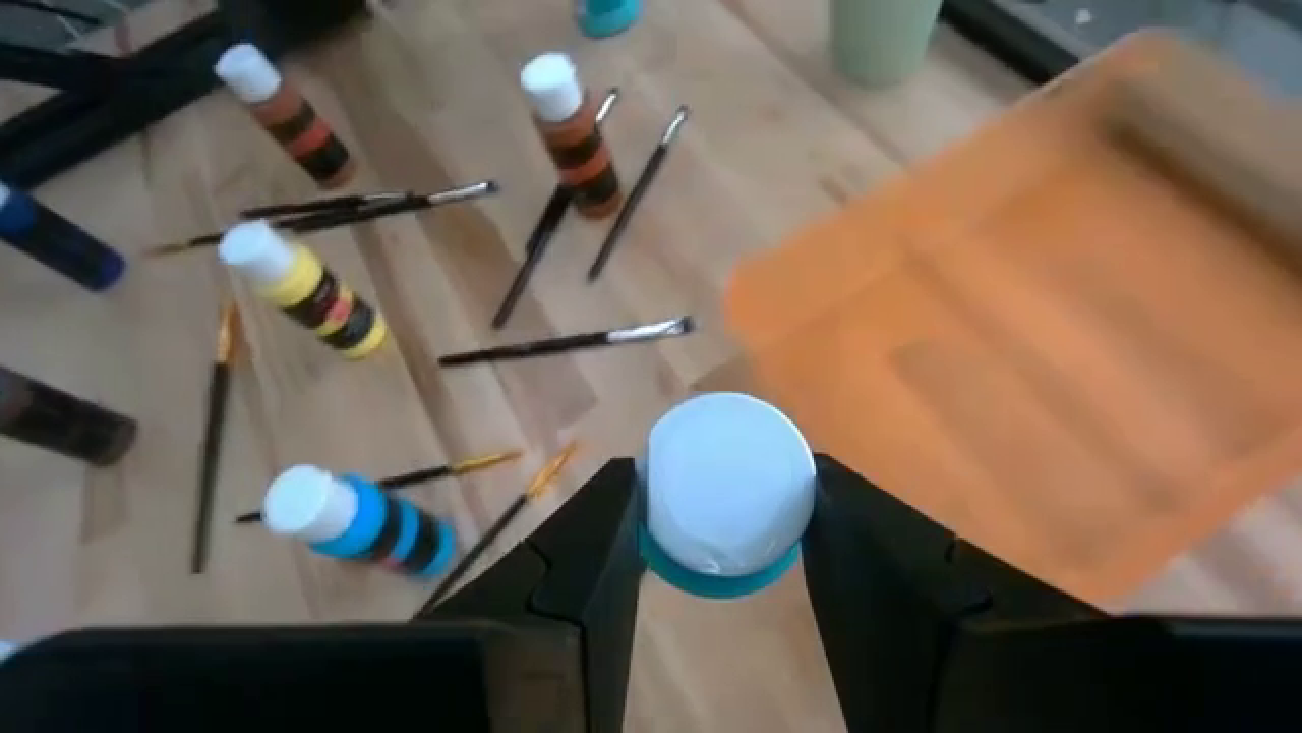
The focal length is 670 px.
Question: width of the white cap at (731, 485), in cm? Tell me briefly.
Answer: The white cap at (731, 485) is approximately 2.4 centimeters in width.

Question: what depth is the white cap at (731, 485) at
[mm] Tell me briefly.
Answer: The distance from the camera to the white cap at (731, 485) is 93 millimeters.

